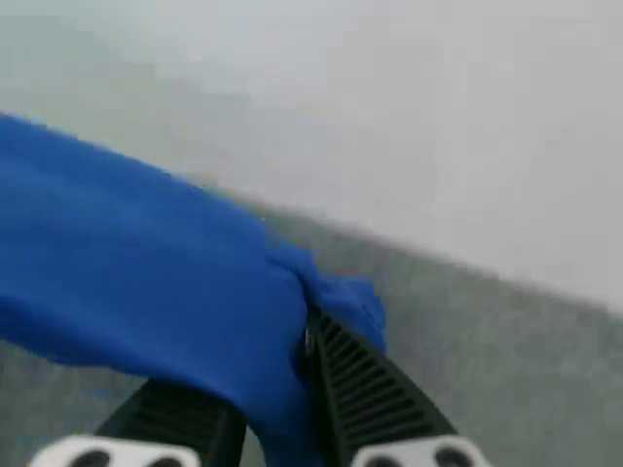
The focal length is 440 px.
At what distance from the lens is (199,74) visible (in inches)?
14.70

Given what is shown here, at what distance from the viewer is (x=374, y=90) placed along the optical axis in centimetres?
38.7

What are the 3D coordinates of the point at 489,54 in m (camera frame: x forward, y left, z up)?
(0.373, -0.142, 0.152)

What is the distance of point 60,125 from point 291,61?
0.22 metres

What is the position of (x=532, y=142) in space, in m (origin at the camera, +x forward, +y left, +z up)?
(0.416, -0.200, 0.086)

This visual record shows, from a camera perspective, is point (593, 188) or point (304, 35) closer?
point (304, 35)

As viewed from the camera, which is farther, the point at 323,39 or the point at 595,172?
the point at 595,172

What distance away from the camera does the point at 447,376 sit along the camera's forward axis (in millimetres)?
407

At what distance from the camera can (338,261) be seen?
1.446ft

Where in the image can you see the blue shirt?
(147,293)

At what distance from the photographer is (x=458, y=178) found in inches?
17.27

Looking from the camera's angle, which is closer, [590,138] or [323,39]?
[323,39]

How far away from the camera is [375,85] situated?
384mm

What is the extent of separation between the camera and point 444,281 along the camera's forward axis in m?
0.47

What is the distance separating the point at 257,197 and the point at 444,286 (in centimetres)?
21.9

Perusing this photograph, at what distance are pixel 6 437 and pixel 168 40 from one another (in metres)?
0.30

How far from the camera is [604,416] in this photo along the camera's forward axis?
44.5 cm

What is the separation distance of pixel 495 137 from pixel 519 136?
2.2 centimetres
